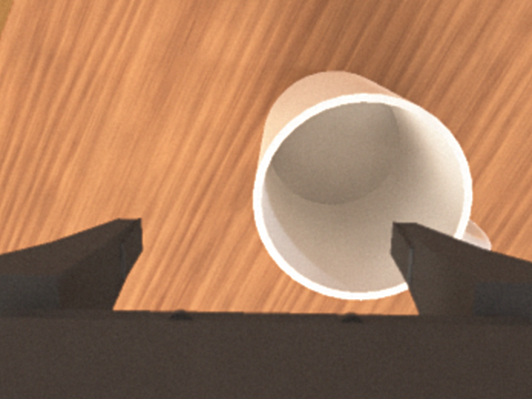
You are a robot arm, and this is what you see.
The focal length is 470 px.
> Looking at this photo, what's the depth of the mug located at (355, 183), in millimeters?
306mm or so.
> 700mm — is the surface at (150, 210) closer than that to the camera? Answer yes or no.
yes
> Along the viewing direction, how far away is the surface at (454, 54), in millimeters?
Its depth is about 280mm.
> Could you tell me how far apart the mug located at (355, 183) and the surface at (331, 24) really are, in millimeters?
Roughly 101mm in a straight line.
